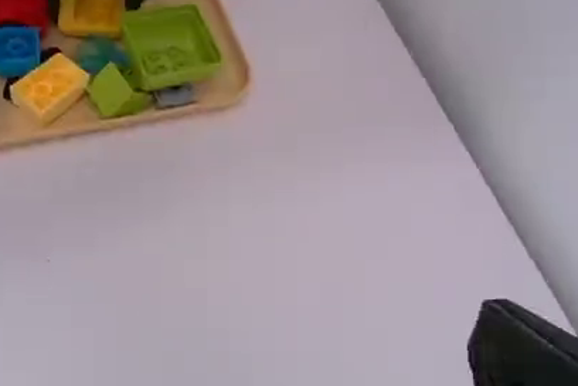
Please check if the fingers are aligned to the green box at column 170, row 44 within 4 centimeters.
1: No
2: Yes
1: No
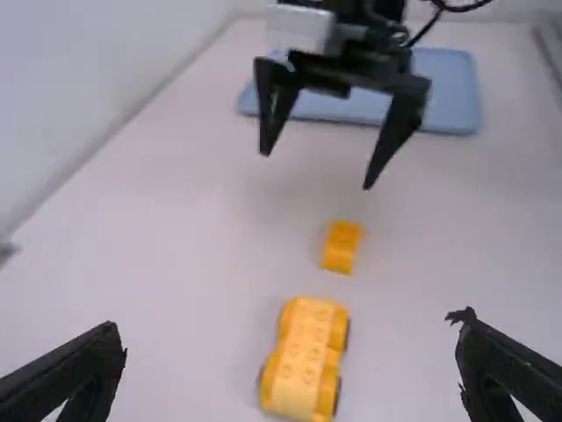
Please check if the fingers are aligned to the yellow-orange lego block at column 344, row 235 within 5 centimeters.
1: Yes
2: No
2: No
